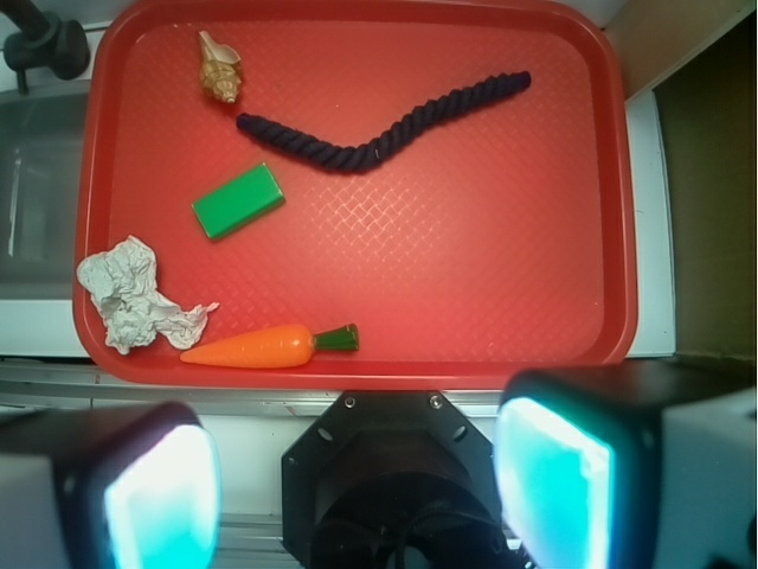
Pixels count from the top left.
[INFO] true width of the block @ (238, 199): 3.2 centimetres
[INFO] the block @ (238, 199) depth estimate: 28.1 centimetres
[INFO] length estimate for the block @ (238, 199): 6.2 centimetres
